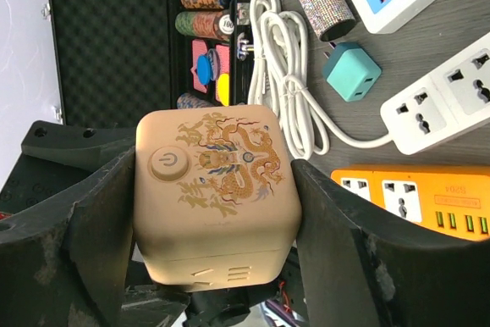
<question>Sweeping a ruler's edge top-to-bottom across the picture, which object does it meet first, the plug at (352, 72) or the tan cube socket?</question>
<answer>the plug</answer>
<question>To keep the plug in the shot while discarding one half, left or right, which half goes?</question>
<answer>left</answer>
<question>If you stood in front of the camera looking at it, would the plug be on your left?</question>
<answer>yes</answer>
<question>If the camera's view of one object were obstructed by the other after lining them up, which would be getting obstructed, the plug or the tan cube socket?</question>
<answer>the plug</answer>
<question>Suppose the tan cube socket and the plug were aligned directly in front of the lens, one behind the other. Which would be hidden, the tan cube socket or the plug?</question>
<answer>the plug</answer>
